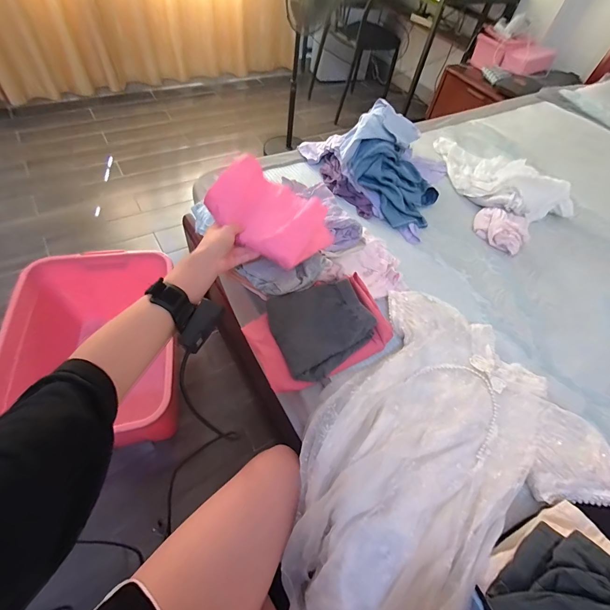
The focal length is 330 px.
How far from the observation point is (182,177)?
1705 mm

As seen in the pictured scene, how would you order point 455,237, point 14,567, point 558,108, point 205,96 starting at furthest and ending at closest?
point 205,96 > point 558,108 > point 455,237 > point 14,567

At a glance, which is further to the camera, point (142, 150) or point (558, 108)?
point (142, 150)

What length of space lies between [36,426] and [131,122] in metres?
2.197

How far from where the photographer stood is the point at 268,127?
1966 millimetres

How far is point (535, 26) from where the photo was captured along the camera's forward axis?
1.719 m

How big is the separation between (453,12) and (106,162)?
2.151 metres

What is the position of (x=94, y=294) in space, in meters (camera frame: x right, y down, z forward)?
(-0.672, -0.032, 1.049)

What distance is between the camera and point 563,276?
0.791 metres

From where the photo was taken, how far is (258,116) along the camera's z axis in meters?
2.014

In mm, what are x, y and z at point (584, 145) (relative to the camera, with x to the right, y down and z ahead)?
(977, -558, 1149)

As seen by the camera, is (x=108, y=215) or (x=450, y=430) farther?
(x=108, y=215)

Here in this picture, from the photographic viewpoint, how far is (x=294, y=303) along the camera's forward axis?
23.04 inches

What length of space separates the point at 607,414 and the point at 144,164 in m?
2.066

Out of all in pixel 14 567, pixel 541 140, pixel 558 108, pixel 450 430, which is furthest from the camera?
pixel 558 108

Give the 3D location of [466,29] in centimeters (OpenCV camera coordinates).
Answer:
(96.1, -164.3, 195.5)

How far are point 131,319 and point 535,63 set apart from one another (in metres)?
2.247

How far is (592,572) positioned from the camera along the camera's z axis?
383 millimetres

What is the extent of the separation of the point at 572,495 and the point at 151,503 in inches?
39.26

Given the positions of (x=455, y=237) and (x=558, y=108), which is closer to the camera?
(x=455, y=237)

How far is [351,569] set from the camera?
452 millimetres

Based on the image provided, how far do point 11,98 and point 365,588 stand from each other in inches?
100.85

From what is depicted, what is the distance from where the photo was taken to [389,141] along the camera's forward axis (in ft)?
2.625
